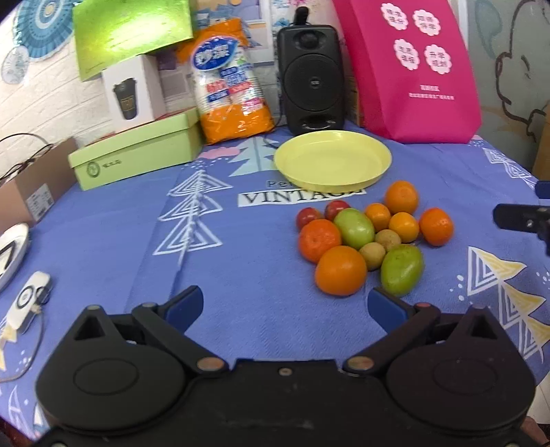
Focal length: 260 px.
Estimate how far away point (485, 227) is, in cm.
24.8
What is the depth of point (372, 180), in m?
0.328
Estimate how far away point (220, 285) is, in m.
0.232
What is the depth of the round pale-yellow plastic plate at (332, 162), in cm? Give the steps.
Actual span ≈ 18.3 cm
Opposite edges: (273, 162), (392, 162)
Span in the image = 392 − 273 = 119 px
Distance from the camera = focal length × actual span ÷ span in the image = 260 × 18.3 ÷ 119 = 40.0 cm
